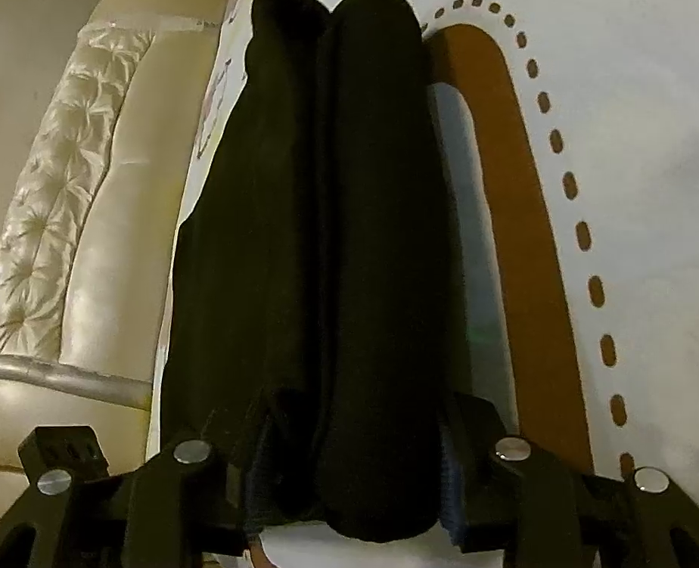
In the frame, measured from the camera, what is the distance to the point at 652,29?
0.233 feet

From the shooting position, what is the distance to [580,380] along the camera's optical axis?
83 millimetres

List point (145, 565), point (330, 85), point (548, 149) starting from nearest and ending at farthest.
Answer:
point (145, 565), point (548, 149), point (330, 85)

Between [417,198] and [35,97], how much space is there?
1.959 metres

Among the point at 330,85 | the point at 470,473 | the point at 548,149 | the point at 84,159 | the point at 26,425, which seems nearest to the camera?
the point at 470,473

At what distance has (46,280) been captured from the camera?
1.063 meters

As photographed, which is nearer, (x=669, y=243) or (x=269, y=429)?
(x=669, y=243)

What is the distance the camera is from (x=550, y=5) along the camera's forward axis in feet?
0.326

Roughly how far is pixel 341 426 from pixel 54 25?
89.62 inches

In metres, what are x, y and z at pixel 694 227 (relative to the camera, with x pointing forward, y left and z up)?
(0.064, -0.060, 0.008)

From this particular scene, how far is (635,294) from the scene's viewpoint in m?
0.074

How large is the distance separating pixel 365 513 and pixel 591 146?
95 mm

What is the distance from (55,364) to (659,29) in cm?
122.9

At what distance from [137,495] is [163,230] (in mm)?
1222

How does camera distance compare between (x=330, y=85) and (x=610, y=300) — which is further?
(x=330, y=85)

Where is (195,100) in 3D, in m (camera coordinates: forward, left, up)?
(1.342, 0.495, 0.577)

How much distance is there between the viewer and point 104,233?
3.712ft

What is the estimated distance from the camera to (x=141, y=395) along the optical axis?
3.318 feet

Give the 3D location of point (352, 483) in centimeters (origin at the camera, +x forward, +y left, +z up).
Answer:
(9.7, -0.1, -4.5)

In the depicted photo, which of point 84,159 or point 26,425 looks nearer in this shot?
point 26,425

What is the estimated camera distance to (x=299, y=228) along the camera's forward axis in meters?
0.113

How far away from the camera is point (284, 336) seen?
0.109 m

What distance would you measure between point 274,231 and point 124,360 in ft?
3.530
